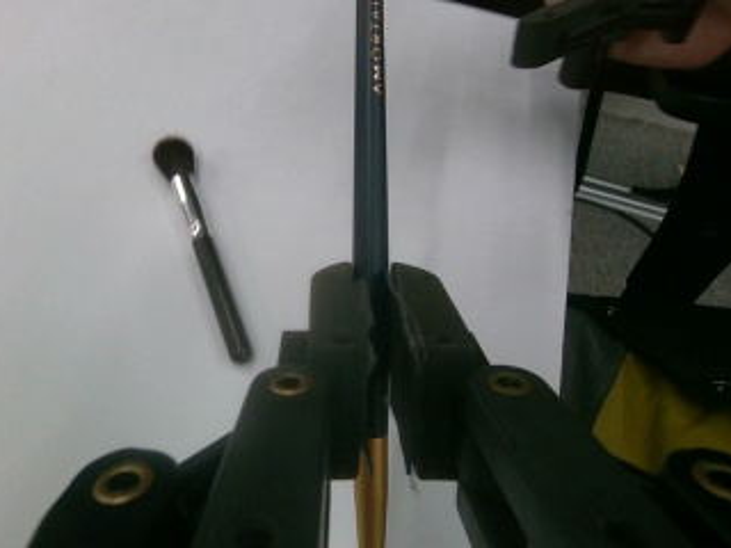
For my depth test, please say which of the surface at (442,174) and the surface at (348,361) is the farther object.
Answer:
the surface at (442,174)
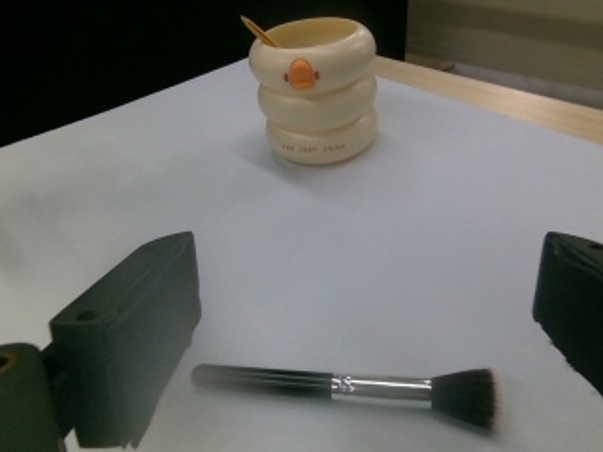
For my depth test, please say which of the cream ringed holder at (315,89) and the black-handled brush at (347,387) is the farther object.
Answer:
the cream ringed holder
